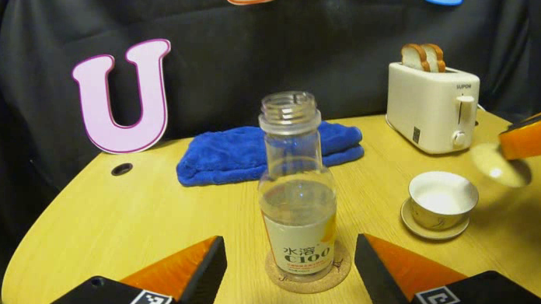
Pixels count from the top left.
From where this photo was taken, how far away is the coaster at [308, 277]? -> 19.7 cm
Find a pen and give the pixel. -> Not in view
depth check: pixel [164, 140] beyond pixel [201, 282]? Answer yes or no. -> Yes
